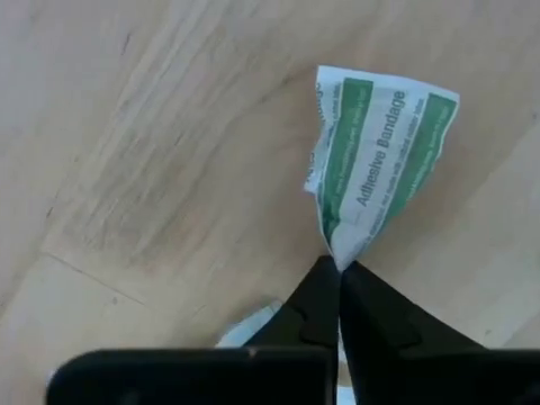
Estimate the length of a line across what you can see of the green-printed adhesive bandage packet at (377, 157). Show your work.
Physical size ≈ 4.3 cm
Opposite edges: (364, 250), (390, 76)
Apparent size = √((390 − 364)² + (250 − 76)²) = 176 px
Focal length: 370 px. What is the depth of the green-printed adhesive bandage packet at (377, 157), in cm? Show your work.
Depth = focal length × physical size / apparent size = 370 × 4.3 / 176 = 9.0 cm
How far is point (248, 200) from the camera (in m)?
0.099
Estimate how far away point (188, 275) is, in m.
0.107
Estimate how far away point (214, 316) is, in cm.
11.3
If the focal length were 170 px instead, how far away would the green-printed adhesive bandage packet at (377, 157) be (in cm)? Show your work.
Depth = focal length × physical size / apparent size = 170 × 4.3 / 176 = 4.2 cm
